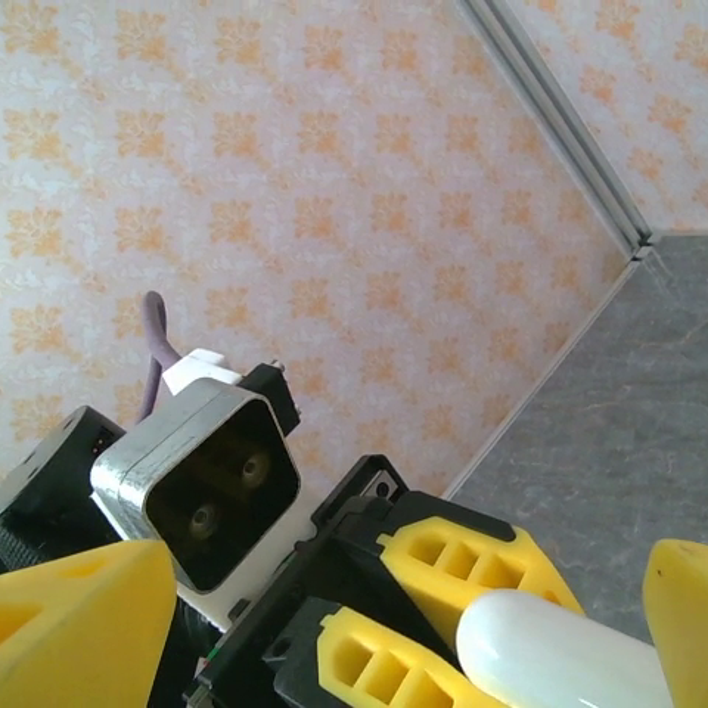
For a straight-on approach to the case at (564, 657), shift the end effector 3.2 cm to the right and 3.6 cm down.
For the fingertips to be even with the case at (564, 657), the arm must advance 0.9 cm.
